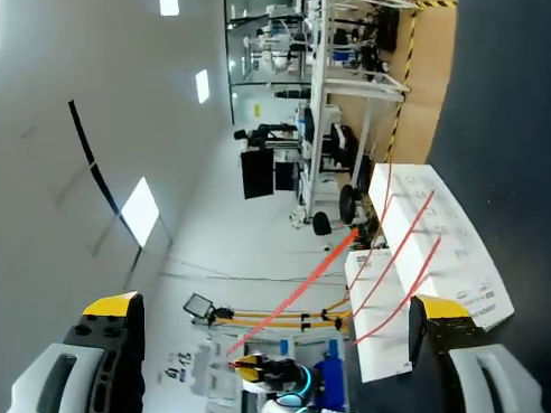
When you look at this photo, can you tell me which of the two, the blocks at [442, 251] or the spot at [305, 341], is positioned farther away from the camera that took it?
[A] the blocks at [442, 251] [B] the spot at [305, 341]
B
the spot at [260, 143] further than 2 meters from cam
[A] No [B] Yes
B
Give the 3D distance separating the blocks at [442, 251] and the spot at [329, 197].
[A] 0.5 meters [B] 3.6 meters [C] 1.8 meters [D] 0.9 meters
B
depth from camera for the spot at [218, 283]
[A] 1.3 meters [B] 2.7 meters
B
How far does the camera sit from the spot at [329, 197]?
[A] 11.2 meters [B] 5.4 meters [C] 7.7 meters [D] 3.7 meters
D
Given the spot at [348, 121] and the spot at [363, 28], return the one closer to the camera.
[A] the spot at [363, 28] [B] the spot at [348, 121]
A
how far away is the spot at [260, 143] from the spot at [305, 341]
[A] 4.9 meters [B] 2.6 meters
B
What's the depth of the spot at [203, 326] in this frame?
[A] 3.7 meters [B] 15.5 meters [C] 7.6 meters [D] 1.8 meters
D
